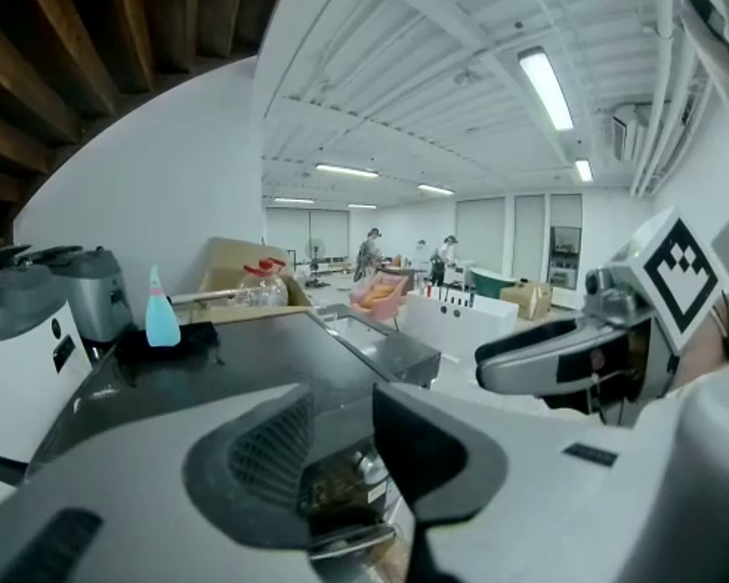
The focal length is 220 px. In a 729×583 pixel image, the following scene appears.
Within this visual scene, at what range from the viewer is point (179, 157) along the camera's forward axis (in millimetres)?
981

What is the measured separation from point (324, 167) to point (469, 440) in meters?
3.866

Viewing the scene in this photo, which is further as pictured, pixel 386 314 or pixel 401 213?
pixel 401 213

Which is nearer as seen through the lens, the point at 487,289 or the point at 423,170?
the point at 423,170

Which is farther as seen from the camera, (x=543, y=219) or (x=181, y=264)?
(x=543, y=219)

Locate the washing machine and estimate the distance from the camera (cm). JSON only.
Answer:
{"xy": [266, 361], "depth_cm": 43.3}

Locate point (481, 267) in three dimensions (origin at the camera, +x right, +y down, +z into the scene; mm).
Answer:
(3007, -596, 5436)

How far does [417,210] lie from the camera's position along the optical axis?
5892mm

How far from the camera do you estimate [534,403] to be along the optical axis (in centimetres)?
169.2

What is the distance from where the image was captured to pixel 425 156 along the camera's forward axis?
3352 mm

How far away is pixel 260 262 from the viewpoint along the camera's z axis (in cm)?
91.4

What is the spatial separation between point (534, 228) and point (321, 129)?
514.1cm

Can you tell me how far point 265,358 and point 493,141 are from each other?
384.1 cm

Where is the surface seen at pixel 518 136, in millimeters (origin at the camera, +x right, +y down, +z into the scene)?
(2179, -2076, 2379)

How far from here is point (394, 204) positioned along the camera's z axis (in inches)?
237.41

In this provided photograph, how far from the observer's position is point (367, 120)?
233.6 centimetres

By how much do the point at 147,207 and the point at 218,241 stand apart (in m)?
0.511

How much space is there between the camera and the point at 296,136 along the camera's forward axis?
8.827ft
